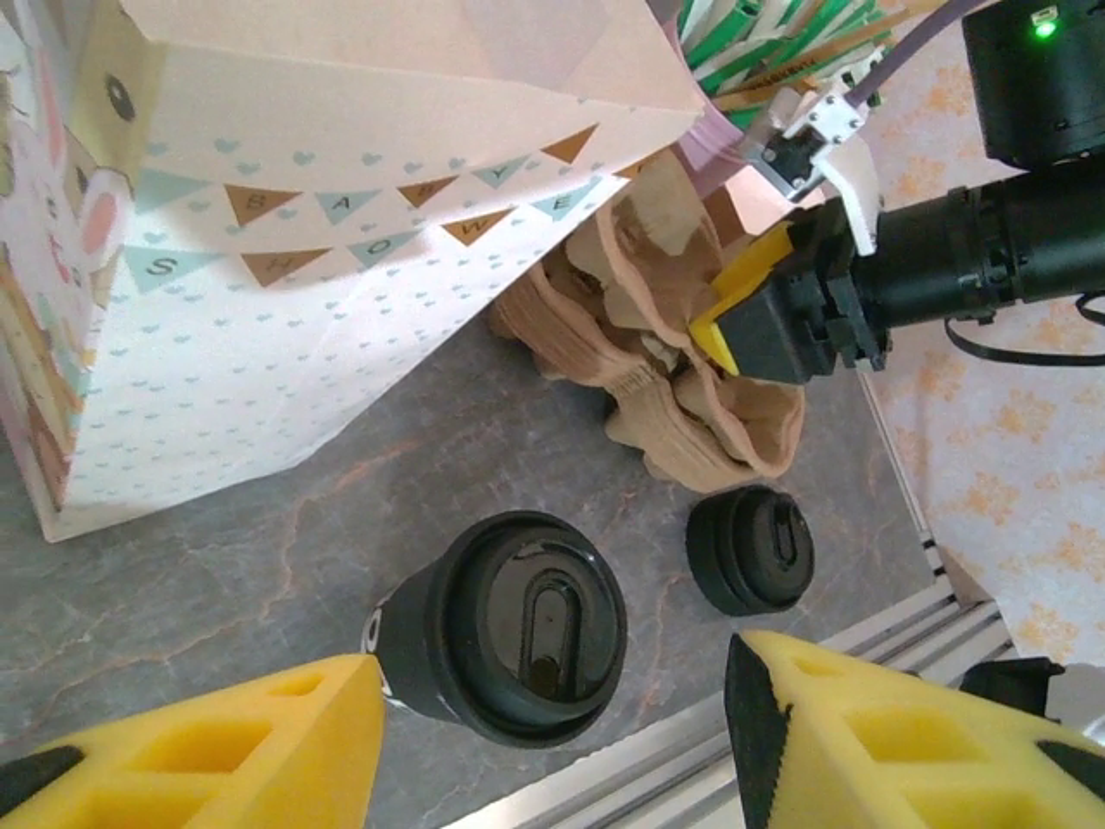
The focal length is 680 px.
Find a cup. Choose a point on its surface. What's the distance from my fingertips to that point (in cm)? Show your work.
Where the fingertips would meet: pixel (552, 667), depth ~ 9.4 cm
Cup: pixel (501, 639), depth ~ 24.0 cm
Ahead = object depth - fingertip depth = 24.0 - 9.4 = 14.6 cm
Right of the fingertips ~ -1.6 cm
Down from the fingertips ~ 4.4 cm
Distance = sqrt(ahead**2 + right**2 + down**2) = sqrt(14.6**2 + (-1.6)**2 + 4.4**2) = 15.3 cm
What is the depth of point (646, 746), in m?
0.406
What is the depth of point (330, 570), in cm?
33.4
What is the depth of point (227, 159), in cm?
9.6
